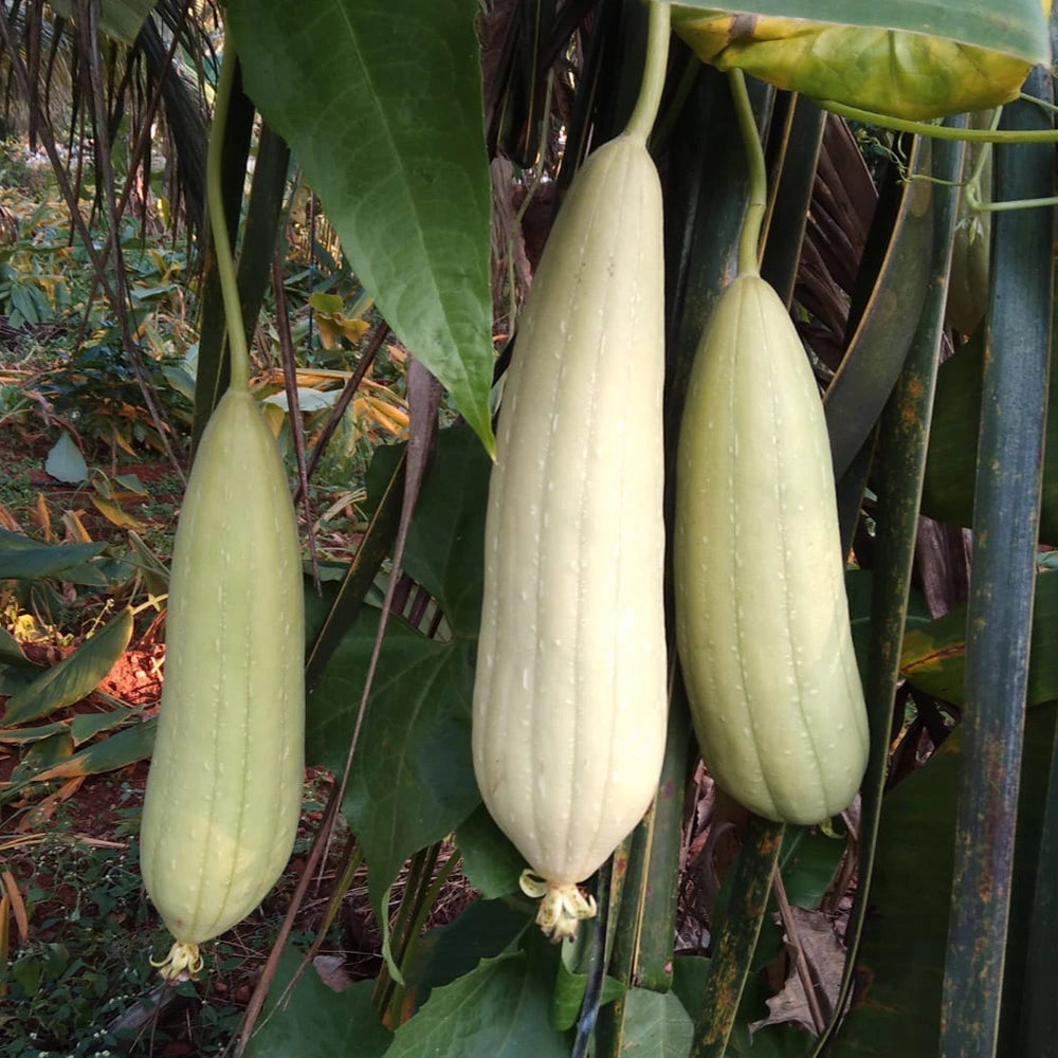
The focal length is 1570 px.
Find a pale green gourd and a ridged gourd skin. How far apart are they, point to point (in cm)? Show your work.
Pale green gourd: at (229, 664), depth ≈ 59.5 cm
Ridged gourd skin: at (581, 541), depth ≈ 55.4 cm
Gap across the image ≈ 14.0 cm
Depth gap = 59.5 - 55.4 = 4.1 cm
Distance = √(gap across the image² + depth gap²) = √(14.0² + 4.1²) = 14.6 cm
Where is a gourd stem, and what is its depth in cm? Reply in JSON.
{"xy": [221, 225], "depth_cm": 59.8}
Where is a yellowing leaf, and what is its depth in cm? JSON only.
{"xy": [856, 64], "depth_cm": 51.2}
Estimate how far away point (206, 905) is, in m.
0.61
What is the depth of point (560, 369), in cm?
55.7
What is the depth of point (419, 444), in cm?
65.9
